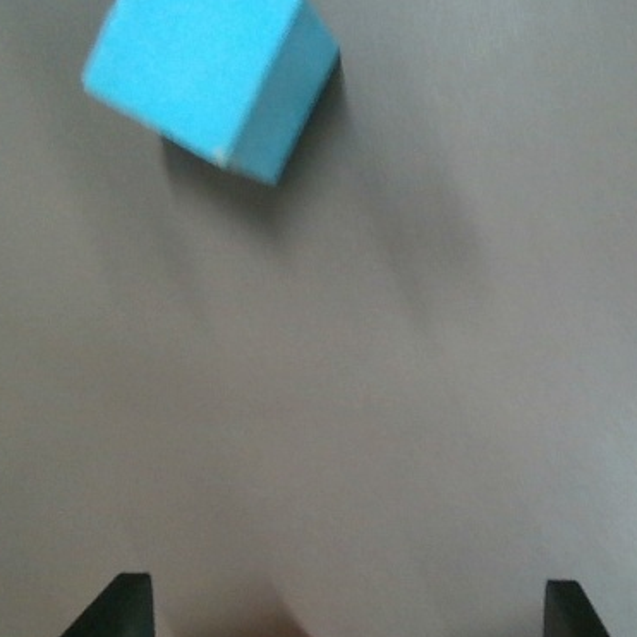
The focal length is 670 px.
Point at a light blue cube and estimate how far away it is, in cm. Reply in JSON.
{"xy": [208, 54], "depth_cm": 22.2}
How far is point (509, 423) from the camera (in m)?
0.288
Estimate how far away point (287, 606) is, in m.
0.319
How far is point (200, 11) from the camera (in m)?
0.220
